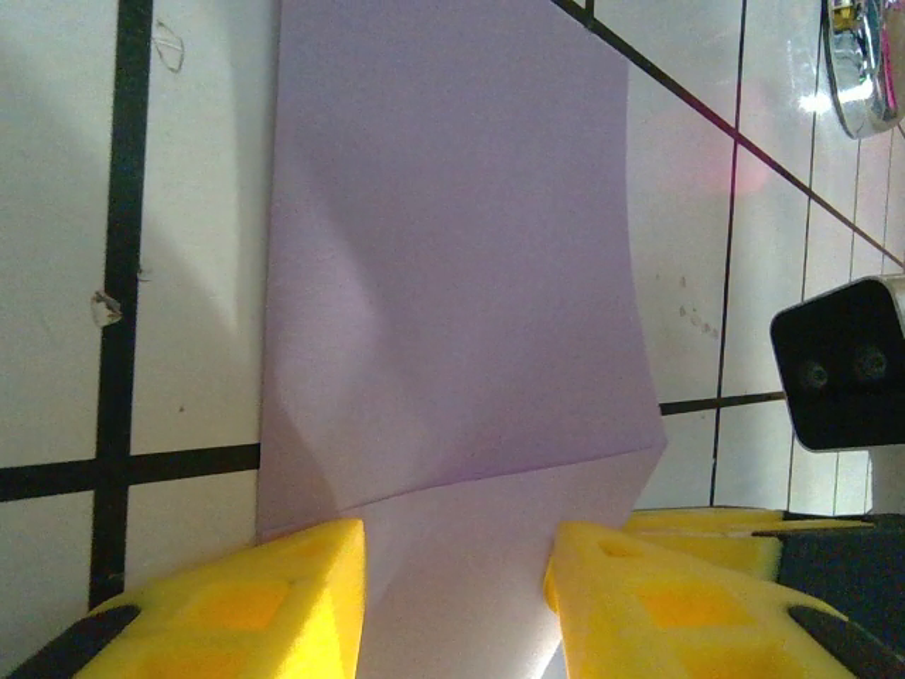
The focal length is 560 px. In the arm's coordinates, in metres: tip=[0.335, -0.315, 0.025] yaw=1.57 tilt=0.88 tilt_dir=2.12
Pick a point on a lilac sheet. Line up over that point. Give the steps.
Lilac sheet: pixel (457, 381)
Spot straight below the gripper: (396, 521)
Gap right in the image ≈ 0.015 m
Gap up in the image ≈ 0.025 m
Image right, in the arm's axes = (cos(yaw), sin(yaw)) = (cos(1.57), sin(1.57)) = (0.001, 1.000)
Image up, in the arm's axes = (-sin(yaw), cos(yaw)) = (-1.000, 0.001)
Move = gap right × image right + gap up × image up = 0.015 × (0.001, 1.000) + 0.025 × (-1.000, 0.001) = (-0.025, 0.015) m
New position = tip + move = (0.335, -0.315) + (-0.025, 0.015) = (0.310, -0.300) m
Distance to move = √((-0.025)² + 0.015²) = 0.029 m
Lined up to begin with (within 0.02 m)? 0.029 ≥ 0.02, so no
